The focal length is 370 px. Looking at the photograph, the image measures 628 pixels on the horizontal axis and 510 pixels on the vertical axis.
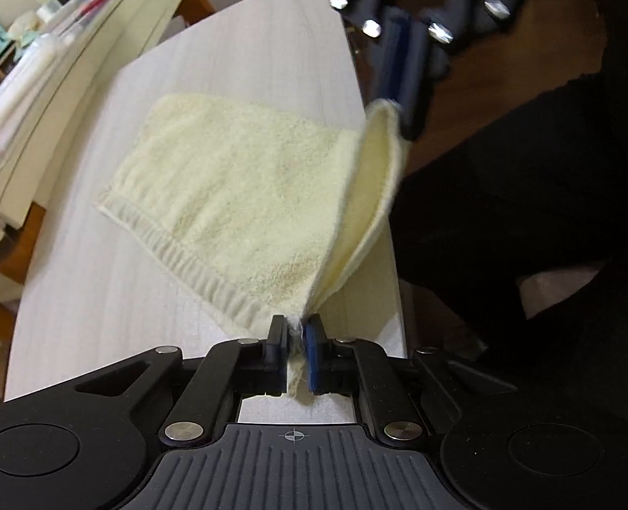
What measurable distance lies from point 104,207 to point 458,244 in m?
0.34

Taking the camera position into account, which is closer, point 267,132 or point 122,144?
point 267,132

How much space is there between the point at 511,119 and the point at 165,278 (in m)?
0.36

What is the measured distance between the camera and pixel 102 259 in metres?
0.27

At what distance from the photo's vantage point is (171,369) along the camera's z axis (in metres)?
0.09

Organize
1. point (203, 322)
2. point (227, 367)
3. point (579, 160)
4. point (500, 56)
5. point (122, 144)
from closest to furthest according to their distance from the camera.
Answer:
point (227, 367) → point (203, 322) → point (579, 160) → point (122, 144) → point (500, 56)

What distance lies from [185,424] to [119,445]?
0.01 m

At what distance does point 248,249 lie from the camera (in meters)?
0.21

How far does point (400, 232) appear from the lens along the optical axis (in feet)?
1.24

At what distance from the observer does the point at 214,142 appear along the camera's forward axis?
266 millimetres

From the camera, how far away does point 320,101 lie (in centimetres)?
24.1

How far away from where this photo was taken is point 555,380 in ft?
0.82

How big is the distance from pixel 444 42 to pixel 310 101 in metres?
0.15

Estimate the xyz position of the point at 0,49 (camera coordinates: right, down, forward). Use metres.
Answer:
(-1.492, -0.963, 1.096)

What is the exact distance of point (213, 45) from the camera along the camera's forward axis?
358 mm

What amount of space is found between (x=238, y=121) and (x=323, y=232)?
13.1 cm

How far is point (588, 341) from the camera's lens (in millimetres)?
244

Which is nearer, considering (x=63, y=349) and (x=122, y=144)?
(x=63, y=349)

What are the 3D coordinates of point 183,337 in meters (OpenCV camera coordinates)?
(-0.075, 0.049, 0.204)

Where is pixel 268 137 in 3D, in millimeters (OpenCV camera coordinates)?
(-30, -79, 244)

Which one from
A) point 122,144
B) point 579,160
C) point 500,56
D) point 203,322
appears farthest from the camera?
point 500,56

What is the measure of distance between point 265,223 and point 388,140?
9.6 centimetres

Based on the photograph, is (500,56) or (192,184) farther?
(500,56)
